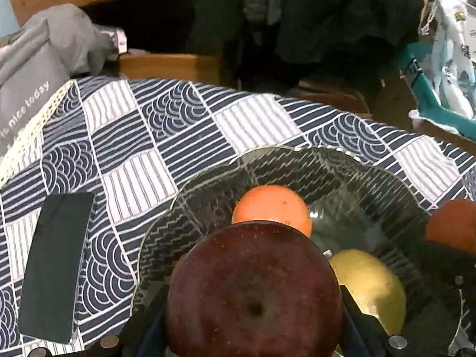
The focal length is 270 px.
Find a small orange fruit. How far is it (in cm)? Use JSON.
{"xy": [274, 202], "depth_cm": 19.2}
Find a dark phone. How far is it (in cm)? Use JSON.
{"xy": [50, 283], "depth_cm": 19.4}
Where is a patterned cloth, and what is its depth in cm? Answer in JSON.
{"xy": [129, 142], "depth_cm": 27.6}
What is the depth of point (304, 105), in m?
0.286
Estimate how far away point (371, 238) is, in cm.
22.8
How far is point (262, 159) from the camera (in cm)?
26.0
